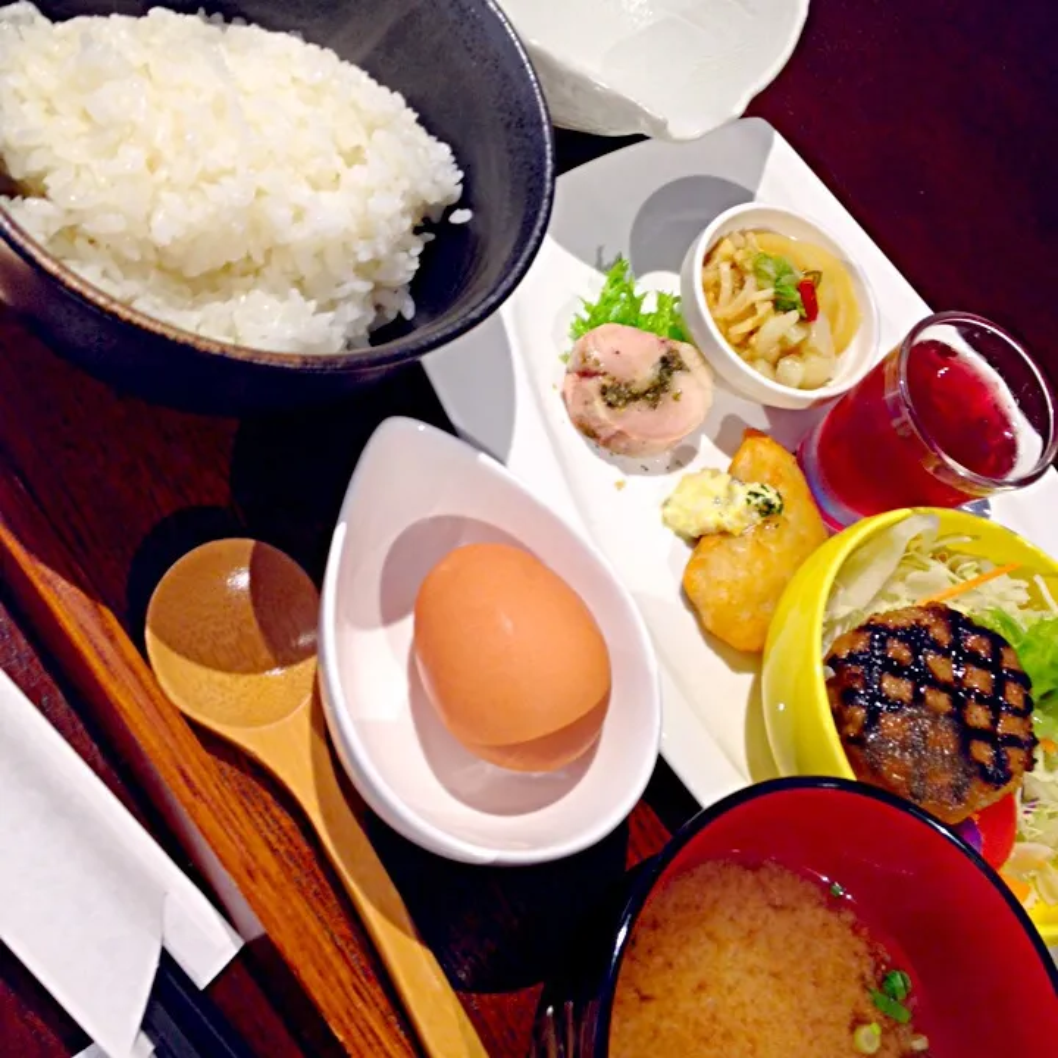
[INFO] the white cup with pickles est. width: 7 centimetres
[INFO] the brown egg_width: 4 centimetres
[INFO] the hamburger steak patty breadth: 6 centimetres
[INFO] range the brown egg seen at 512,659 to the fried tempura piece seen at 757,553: 10 centimetres
